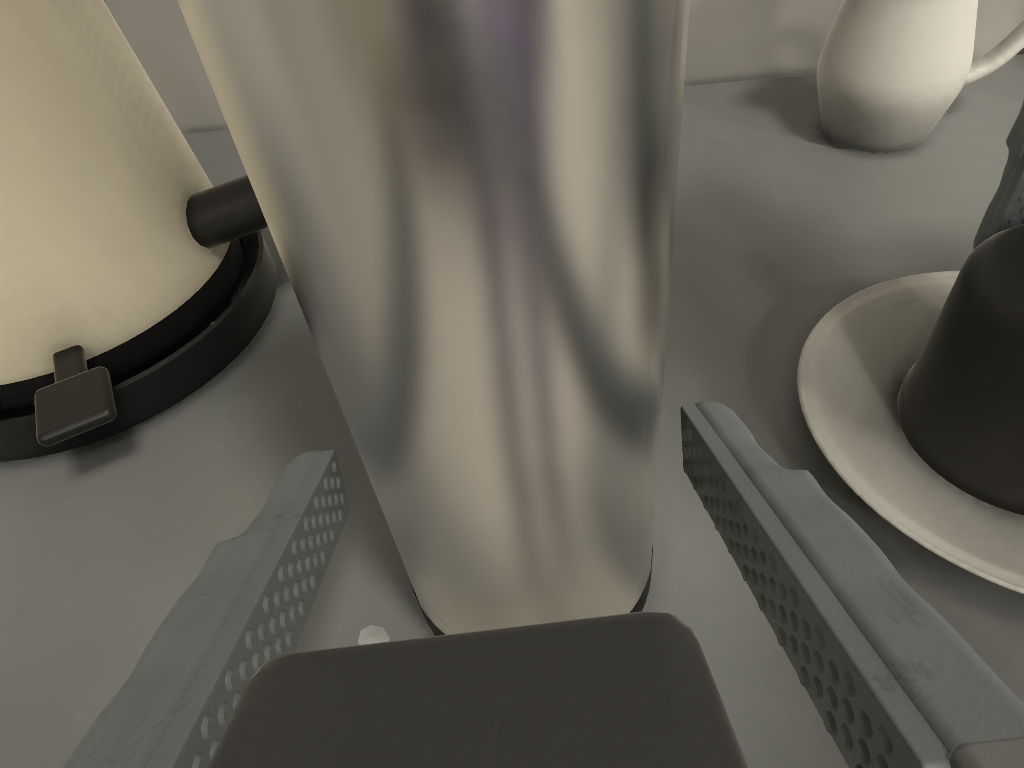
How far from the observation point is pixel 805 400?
0.800ft

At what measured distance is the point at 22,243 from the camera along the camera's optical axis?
25.0cm

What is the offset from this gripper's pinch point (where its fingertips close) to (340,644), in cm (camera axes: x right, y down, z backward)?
(-5.3, 6.4, -5.2)

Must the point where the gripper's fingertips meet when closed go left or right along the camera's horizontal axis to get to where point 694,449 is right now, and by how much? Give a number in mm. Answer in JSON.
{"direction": "right", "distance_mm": 40}

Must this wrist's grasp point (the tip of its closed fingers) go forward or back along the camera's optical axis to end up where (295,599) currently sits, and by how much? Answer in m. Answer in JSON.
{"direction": "back", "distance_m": 0.040}

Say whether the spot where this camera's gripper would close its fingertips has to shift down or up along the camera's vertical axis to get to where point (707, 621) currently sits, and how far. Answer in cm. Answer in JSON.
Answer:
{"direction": "down", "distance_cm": 5.4}

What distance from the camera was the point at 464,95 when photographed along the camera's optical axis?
8.4 cm

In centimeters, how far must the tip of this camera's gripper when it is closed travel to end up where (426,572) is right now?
3.7

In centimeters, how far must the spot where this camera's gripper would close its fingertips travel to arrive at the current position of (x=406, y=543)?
3.4

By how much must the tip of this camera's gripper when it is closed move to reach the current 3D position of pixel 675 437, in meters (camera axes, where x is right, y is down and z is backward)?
(0.062, 0.002, -0.096)

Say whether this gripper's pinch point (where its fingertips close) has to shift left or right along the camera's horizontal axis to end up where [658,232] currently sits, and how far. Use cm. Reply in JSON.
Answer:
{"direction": "right", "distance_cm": 2.5}

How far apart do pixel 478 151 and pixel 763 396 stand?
21.4 centimetres

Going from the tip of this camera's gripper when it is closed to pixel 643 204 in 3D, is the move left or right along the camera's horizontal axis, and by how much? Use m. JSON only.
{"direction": "right", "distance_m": 0.021}

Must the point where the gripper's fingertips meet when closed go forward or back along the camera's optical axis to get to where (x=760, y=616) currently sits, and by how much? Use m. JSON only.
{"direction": "forward", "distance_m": 0.044}

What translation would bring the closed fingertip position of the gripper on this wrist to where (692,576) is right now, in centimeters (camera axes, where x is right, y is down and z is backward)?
(5.8, 4.3, -5.6)

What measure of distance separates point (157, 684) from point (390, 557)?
14.6cm

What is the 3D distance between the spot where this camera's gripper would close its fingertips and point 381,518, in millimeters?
101

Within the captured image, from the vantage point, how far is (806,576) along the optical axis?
0.100 meters

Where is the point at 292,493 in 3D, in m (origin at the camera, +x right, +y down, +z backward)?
(-0.045, 0.023, -0.145)
